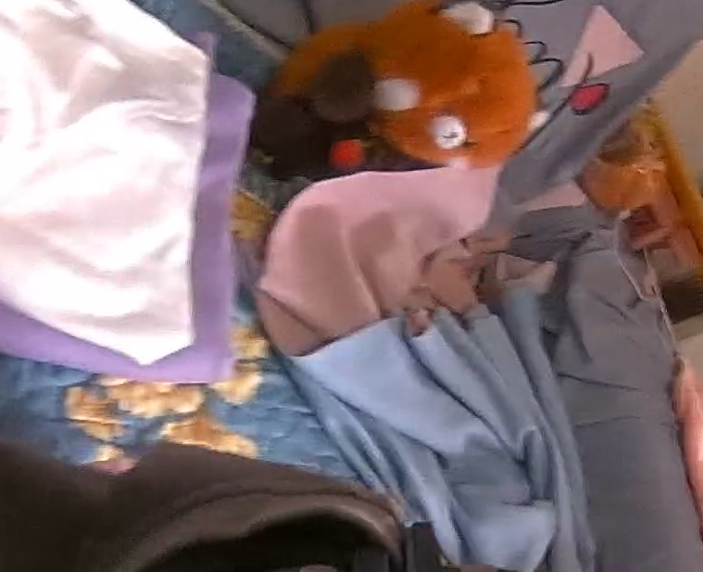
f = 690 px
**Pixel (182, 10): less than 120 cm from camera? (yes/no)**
yes

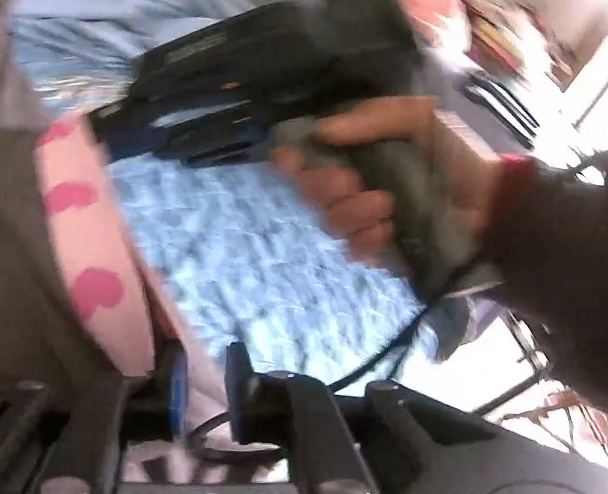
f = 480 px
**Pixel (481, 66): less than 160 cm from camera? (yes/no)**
yes

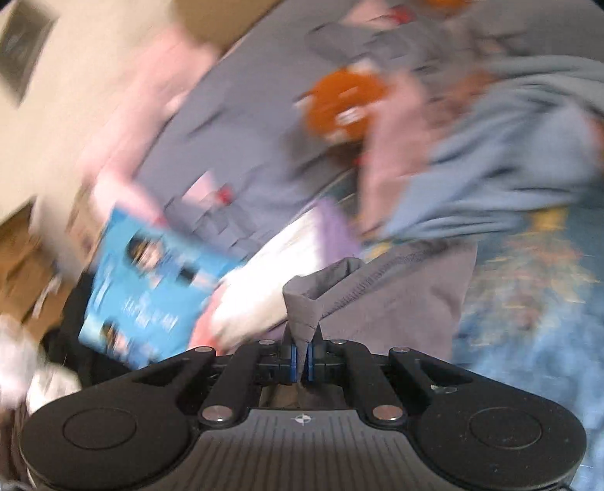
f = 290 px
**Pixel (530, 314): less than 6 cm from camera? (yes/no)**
no

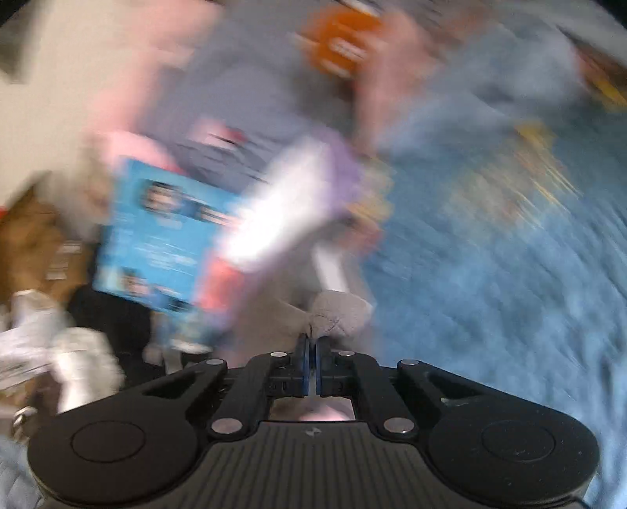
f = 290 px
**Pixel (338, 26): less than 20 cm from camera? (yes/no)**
no

